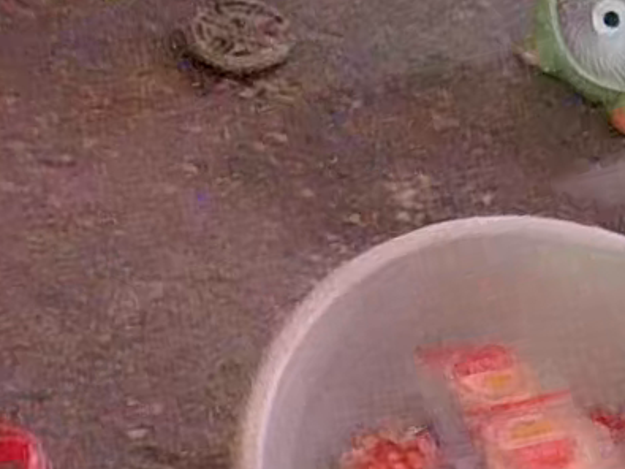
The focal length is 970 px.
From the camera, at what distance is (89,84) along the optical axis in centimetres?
122.3

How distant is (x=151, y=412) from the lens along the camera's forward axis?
954 mm

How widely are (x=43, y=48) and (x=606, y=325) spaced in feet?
2.615

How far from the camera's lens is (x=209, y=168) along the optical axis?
3.786 ft

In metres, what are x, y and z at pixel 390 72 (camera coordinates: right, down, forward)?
(0.099, -0.210, 1.263)

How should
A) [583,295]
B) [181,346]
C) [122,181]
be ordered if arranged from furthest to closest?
1. [122,181]
2. [181,346]
3. [583,295]

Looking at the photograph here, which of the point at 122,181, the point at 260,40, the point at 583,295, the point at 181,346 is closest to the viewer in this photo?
the point at 583,295

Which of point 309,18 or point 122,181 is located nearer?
point 122,181

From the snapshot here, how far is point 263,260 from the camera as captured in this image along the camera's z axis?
1085 mm

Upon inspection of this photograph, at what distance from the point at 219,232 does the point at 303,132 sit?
0.581 feet

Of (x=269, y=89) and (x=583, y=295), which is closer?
(x=583, y=295)

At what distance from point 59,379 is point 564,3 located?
0.739 m

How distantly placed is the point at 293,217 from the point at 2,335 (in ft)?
1.141

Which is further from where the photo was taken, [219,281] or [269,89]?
[269,89]

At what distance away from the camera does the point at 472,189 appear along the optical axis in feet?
3.921

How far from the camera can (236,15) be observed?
130.3cm

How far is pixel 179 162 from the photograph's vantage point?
3.793 ft

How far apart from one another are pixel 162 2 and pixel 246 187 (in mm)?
351

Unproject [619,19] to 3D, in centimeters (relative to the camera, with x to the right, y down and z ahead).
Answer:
(35.5, -24.9, 114.4)

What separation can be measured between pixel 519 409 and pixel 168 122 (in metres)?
0.573

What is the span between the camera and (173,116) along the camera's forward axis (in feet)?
3.904

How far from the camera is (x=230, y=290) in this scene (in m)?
1.062

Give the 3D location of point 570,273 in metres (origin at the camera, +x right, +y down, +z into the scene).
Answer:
(0.238, 0.035, 0.913)
